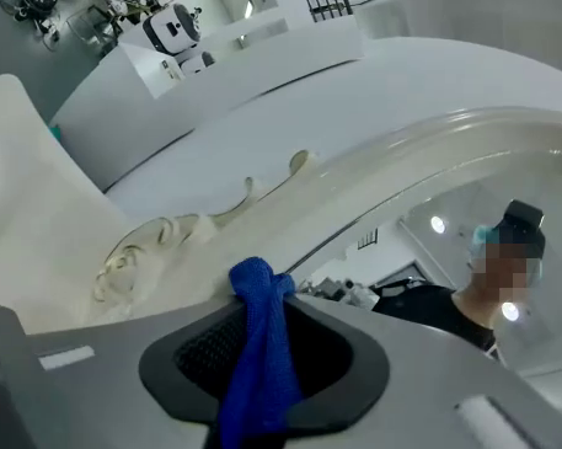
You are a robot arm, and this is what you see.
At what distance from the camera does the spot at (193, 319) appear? It's roughly 7.5 centimetres from the lens.
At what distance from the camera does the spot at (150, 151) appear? It's roughly 89.9 centimetres from the lens.
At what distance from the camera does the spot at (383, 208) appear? It's roughly 14.8 centimetres from the lens.
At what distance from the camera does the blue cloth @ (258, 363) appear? It's roughly 8.3 centimetres from the lens.
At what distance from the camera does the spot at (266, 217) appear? It's roughly 13.7 centimetres from the lens.
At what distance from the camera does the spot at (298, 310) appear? It's roughly 9.2 centimetres from the lens.
